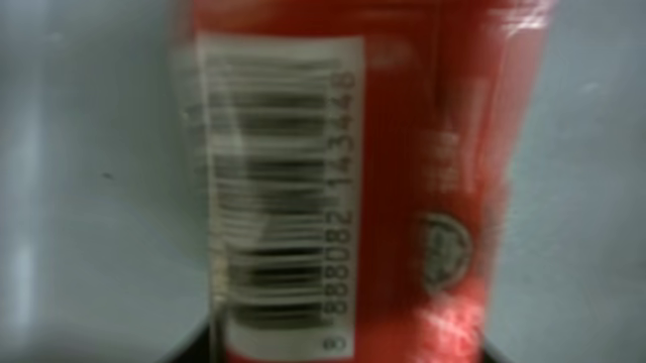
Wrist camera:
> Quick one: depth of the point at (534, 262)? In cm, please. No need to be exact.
12 cm from the camera.
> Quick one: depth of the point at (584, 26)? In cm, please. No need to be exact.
11 cm from the camera.
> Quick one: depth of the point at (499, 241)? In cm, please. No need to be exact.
12 cm from the camera.
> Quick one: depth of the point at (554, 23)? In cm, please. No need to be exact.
11 cm from the camera.
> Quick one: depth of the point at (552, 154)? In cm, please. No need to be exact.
12 cm from the camera.
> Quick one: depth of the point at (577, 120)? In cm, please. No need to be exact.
11 cm from the camera.
